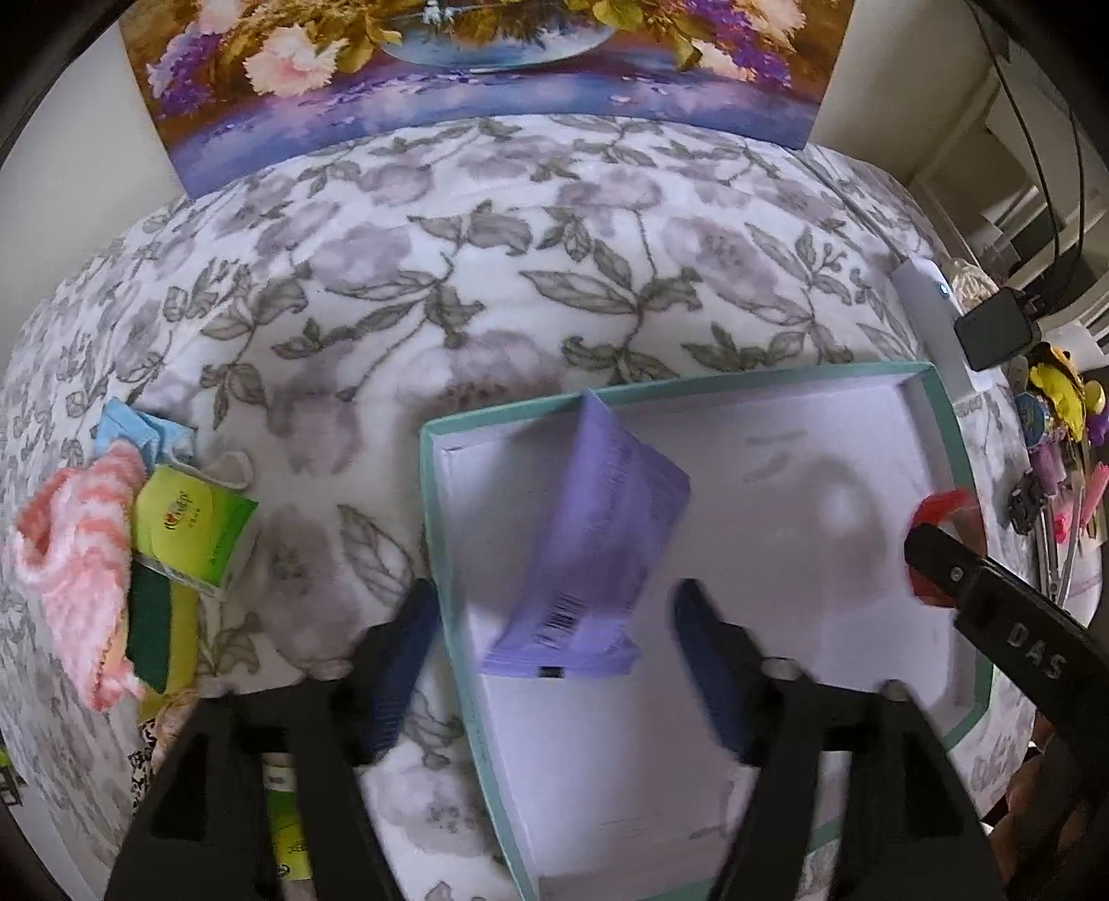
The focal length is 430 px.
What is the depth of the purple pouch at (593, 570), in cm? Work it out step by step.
Actual size ~ 8.9 cm
Edge pixels: (554, 676), (642, 443)
Size in the image = sqrt((642 - 554)**2 + (676 - 443)**2) = 249 px
Depth = focal length * actual size / size in the image = 430 * 8.9 / 249 = 15.4 cm
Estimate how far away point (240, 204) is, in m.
0.222
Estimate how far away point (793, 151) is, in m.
0.262
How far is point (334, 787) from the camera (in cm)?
4.6
